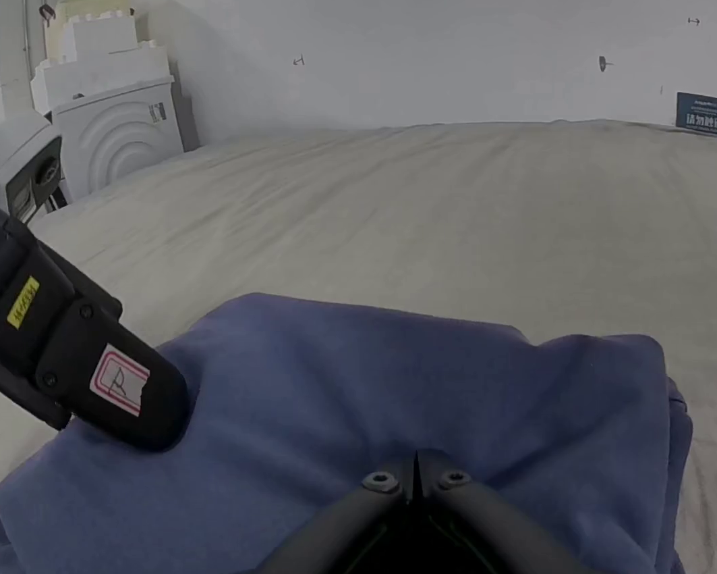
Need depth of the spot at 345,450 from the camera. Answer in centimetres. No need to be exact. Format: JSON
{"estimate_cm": 13}
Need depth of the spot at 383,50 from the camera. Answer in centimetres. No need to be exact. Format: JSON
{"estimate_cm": 105}
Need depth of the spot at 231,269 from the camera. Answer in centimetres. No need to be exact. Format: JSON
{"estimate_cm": 32}
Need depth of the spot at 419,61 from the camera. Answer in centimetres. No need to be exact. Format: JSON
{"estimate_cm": 102}
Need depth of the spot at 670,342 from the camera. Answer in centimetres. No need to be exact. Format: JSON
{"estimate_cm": 15}
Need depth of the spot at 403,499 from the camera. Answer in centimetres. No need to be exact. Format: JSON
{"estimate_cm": 8}
